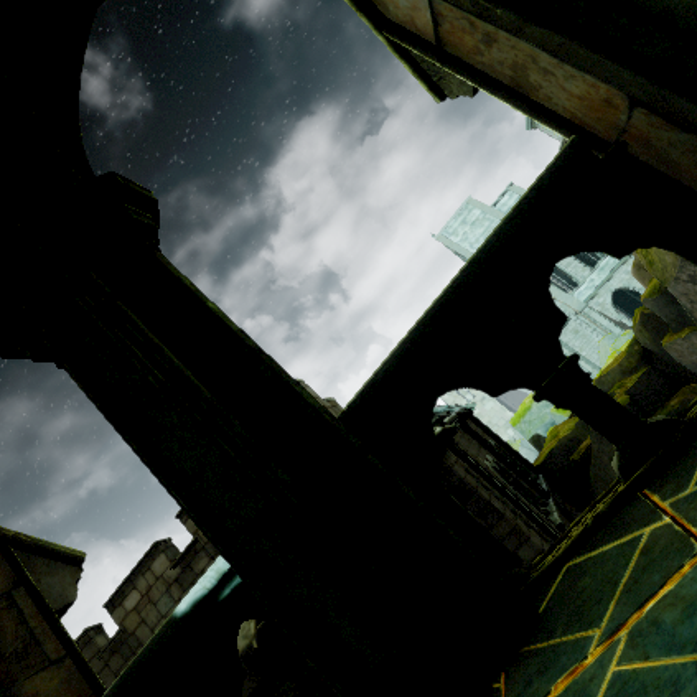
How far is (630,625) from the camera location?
1882 millimetres

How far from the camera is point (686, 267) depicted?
14.7 metres

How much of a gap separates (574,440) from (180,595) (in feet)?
46.2

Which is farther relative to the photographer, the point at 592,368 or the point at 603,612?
the point at 592,368

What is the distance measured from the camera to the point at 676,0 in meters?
2.39

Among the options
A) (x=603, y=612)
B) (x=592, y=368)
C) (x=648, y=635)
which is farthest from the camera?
(x=592, y=368)

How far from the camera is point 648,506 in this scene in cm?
247

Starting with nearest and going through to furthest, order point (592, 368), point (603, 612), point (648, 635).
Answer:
point (648, 635) < point (603, 612) < point (592, 368)

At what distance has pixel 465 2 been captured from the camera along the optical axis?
2.75 m

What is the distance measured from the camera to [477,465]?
13.0 metres

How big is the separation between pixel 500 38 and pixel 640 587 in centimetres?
272

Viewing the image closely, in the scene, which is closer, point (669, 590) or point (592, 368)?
point (669, 590)

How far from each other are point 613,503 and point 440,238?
5597cm

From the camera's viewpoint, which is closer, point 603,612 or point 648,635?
point 648,635

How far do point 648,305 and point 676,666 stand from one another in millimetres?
17427

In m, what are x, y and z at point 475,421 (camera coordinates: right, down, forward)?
(4.53, 2.59, 20.40)

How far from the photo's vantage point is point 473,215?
2184 inches

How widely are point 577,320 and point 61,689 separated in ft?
174

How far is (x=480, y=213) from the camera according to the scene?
2170 inches

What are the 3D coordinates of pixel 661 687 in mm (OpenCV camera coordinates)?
(798, 875, 1528)

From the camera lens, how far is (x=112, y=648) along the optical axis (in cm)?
1482

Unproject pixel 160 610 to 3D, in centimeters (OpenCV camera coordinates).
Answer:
(-529, 721, 1448)

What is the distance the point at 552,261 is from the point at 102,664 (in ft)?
56.8
